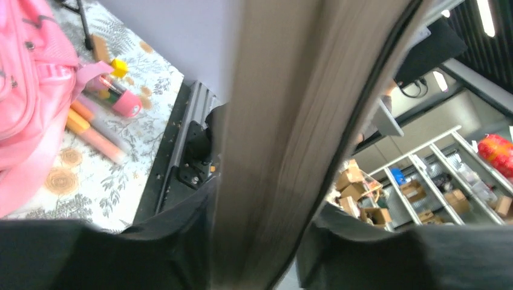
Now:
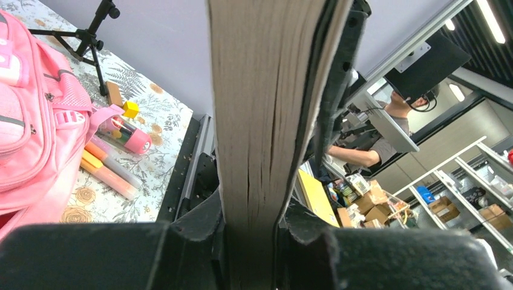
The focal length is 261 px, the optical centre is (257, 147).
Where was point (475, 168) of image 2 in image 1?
[447, 155]
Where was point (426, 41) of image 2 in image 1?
[428, 27]
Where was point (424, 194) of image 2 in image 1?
[397, 175]
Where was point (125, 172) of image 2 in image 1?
[113, 135]
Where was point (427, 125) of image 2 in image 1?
[409, 111]
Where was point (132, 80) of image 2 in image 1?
[120, 36]
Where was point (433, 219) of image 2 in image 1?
[402, 199]
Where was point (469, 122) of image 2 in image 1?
[448, 111]
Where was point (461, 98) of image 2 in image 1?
[444, 87]
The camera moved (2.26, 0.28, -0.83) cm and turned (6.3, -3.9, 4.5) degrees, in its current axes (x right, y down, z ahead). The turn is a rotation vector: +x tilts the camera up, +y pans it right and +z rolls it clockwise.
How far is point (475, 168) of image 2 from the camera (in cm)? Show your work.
Same point in image 1: (447, 155)
Lens distortion: small
With the camera's turn undone = (447, 155) rotated by (-6.3, 3.9, -4.5) degrees = (478, 168)
Disparity in x = 478 - 475 = 3 px, too small to triangulate
Depth: about 385.5 cm
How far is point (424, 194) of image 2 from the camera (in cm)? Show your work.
Same point in image 1: (397, 175)
Lens distortion: small
With the camera's turn undone = (397, 175) rotated by (-6.3, 3.9, -4.5) degrees = (426, 194)
Disparity in x = 426 - 424 = 2 px, too small to triangulate
Depth: about 403.6 cm
